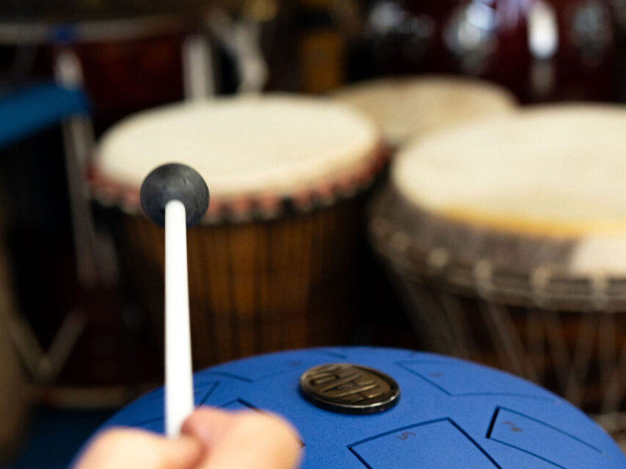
Can you see whether the drum mallet or the white drumhead at pixel [241, 144] is farther from the camera? Format: JSON -> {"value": "white drumhead"}
Please estimate the real-world length of the white drumhead at pixel [241, 144], taking its longest visible dimension. Answer in centimeters. Format: JSON -> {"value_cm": 26.1}
